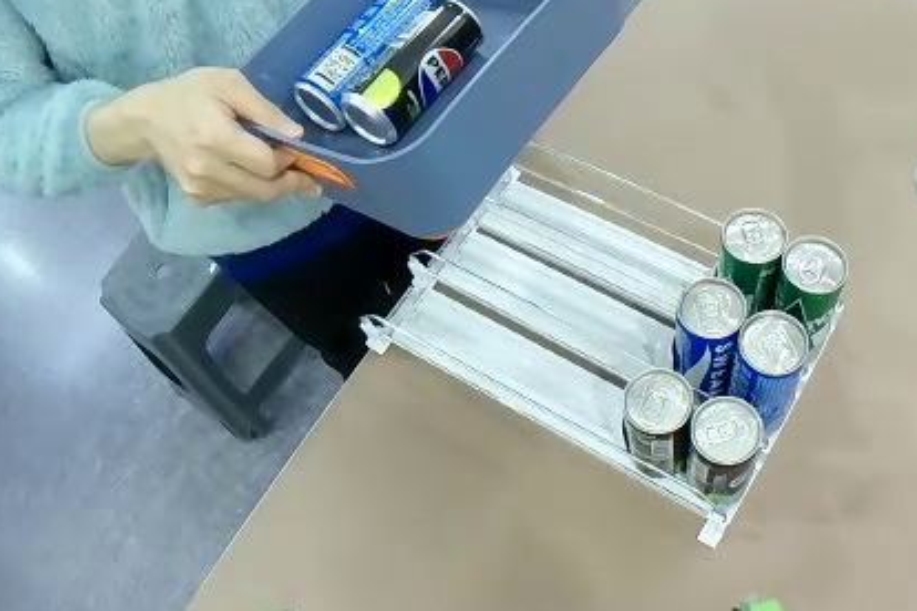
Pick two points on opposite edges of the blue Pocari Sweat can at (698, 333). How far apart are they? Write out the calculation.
Real size ≈ 4.6 cm
Endpoints: (676, 328), (737, 342)
Size in the image = √((737 − 676)² + (342 − 328)²) = 63 px
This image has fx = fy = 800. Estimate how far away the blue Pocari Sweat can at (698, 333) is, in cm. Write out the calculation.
Distance = focal length × real size / size in the image = 800 × 4.6 / 63 = 58.4 cm
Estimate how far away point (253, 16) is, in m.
0.611
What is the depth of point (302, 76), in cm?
55.3
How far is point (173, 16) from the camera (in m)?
0.571
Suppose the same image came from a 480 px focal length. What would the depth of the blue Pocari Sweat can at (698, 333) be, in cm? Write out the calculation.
Distance = focal length × real size / size in the image = 480 × 4.6 / 63 = 35.0 cm
